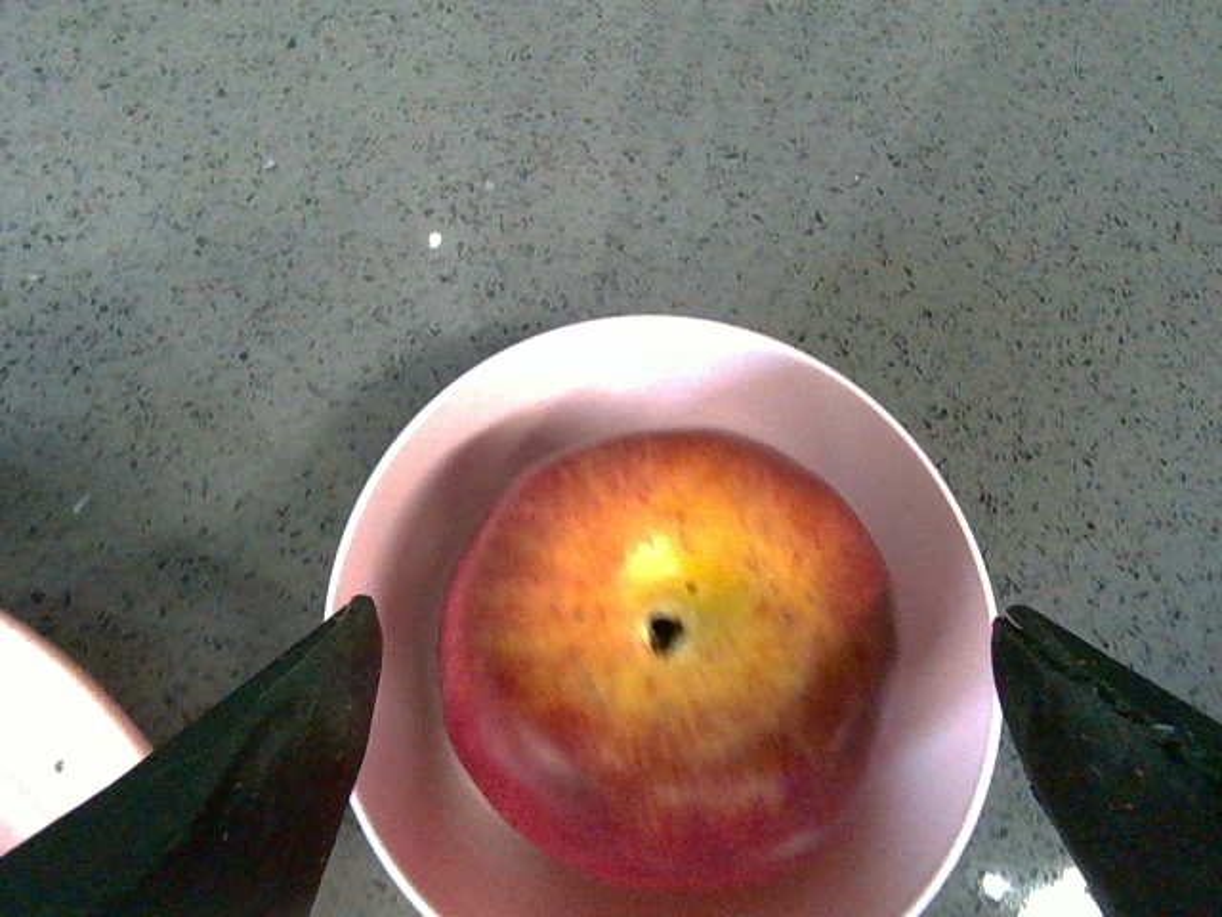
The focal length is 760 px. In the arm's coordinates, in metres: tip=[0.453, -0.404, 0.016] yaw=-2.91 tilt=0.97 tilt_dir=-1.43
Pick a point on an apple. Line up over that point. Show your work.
Apple: pixel (669, 658)
Spot straight below the gripper: (674, 631)
Error right in the picture ≈ -0.001 m
Error up in the picture ≈ -0.004 m
Picture right, in the arm's axes = (cos(yaw), sin(yaw)) = (cos(-2.91), sin(-2.91)) = (-0.973, -0.230)
Picture up, in the arm's axes = (-sin(yaw), cos(yaw)) = (0.230, -0.973)
Move = error right × picture right + error up × picture up = -0.001 × (-0.973, -0.230) + (-0.004) × (0.230, -0.973) = (0.000, 0.004) m
Goal = tip + move = (0.453, -0.404) + (0.000, 0.004) = (0.453, -0.400) m
Length of the move = √(0.000² + 0.004²) = 0.004 m
Already lined up (within 0.02 m)? 0.004 < 0.02, so yes
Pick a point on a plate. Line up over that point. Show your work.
Plate: pixel (69, 744)
Spot straight below the gripper: (674, 631)
Error right in the picture ≈ -0.100 m
Error up in the picture ≈ -0.011 m
Picture right, in the arm's axes = (cos(yaw), sin(yaw)) = (cos(-2.91), sin(-2.91)) = (-0.973, -0.230)
Picture up, in the arm's axes = (-sin(yaw), cos(yaw)) = (0.230, -0.973)
Move = error right × picture right + error up × picture up = -0.100 × (-0.973, -0.230) + (-0.011) × (0.230, -0.973) = (0.095, 0.034) m
Goal = tip + move = (0.453, -0.404) + (0.095, 0.034) = (0.548, -0.370) m
Length of the move = √(0.095² + 0.034²) = 0.101 m
Already lined up (within 0.02 m)? 0.101 ≥ 0.02, so no
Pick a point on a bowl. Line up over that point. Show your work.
Bowl: pixel (575, 386)
Spot straight below the gripper: (674, 631)
Error right in the picture ≈ -0.013 m
Error up in the picture ≈ 0.054 m
Picture right, in the arm's axes = (cos(yaw), sin(yaw)) = (cos(-2.91), sin(-2.91)) = (-0.973, -0.230)
Picture up, in the arm's axes = (-sin(yaw), cos(yaw)) = (0.230, -0.973)
Move = error right × picture right + error up × picture up = -0.013 × (-0.973, -0.230) + 0.054 × (0.230, -0.973) = (0.025, -0.050) m
Goal = tip + move = (0.453, -0.404) + (0.025, -0.050) = (0.478, -0.454) m
Length of the move = √(0.025² + (-0.050)²) = 0.056 m
Already lined up (within 0.02 m)? 0.056 ≥ 0.02, so no
